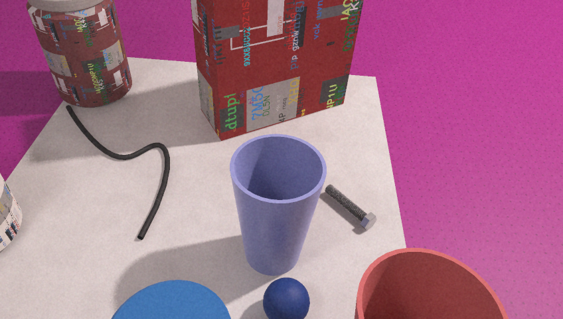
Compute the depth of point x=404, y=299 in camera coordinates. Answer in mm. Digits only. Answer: 299
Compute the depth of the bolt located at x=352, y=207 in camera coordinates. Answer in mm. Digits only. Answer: 413
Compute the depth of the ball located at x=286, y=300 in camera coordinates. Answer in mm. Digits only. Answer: 315
